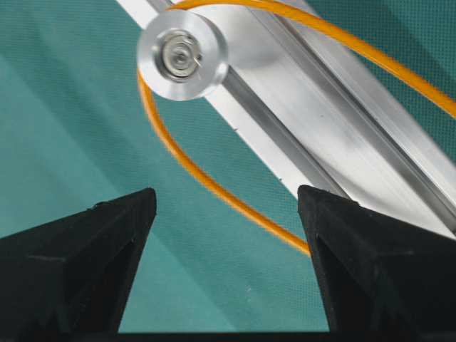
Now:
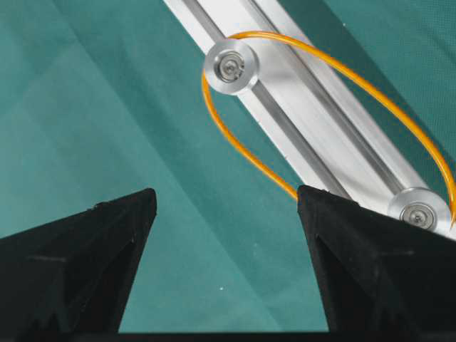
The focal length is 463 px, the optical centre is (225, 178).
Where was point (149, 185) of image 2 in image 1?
hidden
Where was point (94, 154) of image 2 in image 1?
[21, 179]
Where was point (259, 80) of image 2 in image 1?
[231, 67]
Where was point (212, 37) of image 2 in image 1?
[154, 6]
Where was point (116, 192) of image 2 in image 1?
hidden
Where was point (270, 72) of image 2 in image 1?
[247, 53]
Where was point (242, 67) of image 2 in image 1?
[199, 56]
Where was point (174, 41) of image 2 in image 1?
[104, 14]
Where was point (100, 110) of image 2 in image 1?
[18, 119]
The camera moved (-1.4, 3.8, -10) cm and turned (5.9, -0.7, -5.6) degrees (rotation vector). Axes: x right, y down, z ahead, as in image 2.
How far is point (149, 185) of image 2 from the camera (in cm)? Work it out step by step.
Match in image 1: hidden, so can't triangulate
Estimated depth: about 37.0 cm
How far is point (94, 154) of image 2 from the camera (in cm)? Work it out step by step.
Match in image 1: (21, 179)
Lens distortion: small
With the camera's turn undone = (21, 179) rotated by (-5.9, 0.7, 5.6) degrees = (26, 207)
Parallax in x = 26 - 94 = -68 px
Pixels from centre = 26 - 225 = -199 px
Depth = (focal length * move right - pixels from centre * move ahead) / parallax = (463 * (-1.4) - (-199) * (-10)) / (-68) = (-648.2 - 1990) / (-68) = -2638.2 / (-68) = 38.8 cm
